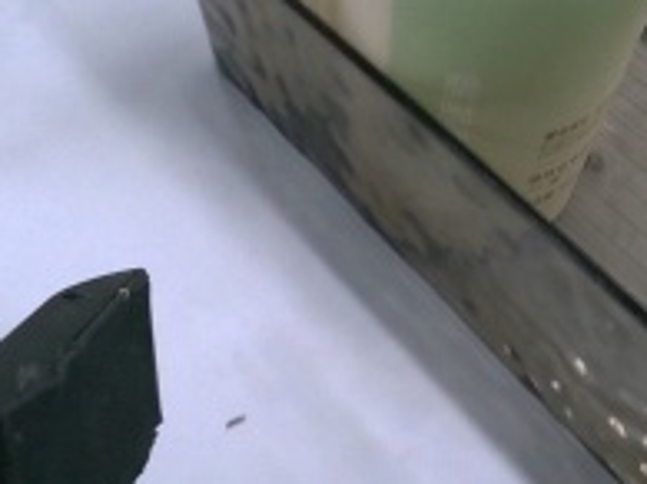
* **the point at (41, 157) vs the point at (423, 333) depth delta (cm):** 4.3
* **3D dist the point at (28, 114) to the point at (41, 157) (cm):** 2.1
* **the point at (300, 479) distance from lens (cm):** 20.3
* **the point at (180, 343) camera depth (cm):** 22.6
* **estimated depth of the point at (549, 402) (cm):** 20.3
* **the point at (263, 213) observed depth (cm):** 24.7
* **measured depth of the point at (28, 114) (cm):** 27.5
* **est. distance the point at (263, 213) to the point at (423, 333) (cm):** 6.8
